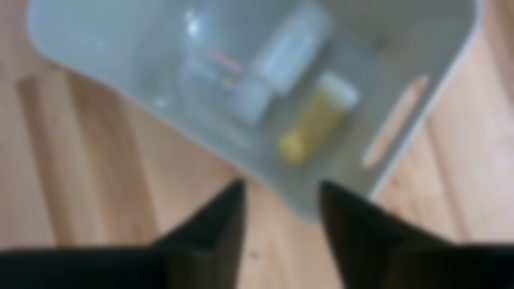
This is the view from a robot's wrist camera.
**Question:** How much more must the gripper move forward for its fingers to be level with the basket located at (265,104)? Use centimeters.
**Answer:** 9.7 centimeters ahead.

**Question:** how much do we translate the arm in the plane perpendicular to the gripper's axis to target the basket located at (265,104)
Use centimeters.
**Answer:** Jog 0.8 centimeters to the left and 1.5 centimeters up.

